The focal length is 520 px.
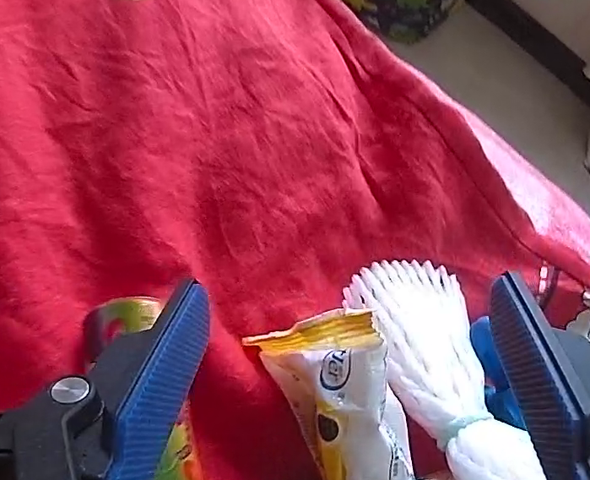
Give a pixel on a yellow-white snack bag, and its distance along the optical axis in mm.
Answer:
(357, 436), 135 mm

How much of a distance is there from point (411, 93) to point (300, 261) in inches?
3.96

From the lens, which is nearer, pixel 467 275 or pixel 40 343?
pixel 40 343

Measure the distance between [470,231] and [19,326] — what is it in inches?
7.61

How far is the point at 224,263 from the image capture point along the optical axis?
0.20 meters

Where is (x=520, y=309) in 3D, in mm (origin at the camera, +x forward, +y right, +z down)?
(99, 45, 15)

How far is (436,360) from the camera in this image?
17.9 cm

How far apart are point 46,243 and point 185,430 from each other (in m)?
0.08

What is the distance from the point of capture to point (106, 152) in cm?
18.9

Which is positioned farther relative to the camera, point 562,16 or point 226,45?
point 562,16

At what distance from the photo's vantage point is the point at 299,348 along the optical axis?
0.15m

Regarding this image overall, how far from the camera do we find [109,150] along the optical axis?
18.9 centimetres

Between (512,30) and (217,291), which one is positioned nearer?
(217,291)

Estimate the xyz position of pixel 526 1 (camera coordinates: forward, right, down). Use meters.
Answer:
(1.197, 0.624, -0.634)

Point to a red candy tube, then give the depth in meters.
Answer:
[171, 478], 0.124 meters

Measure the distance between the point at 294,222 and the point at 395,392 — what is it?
7.7 cm

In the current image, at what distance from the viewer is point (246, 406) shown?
169 millimetres

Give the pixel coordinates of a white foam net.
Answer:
[462, 411]

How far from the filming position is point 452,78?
1.13 meters

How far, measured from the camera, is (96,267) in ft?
0.57
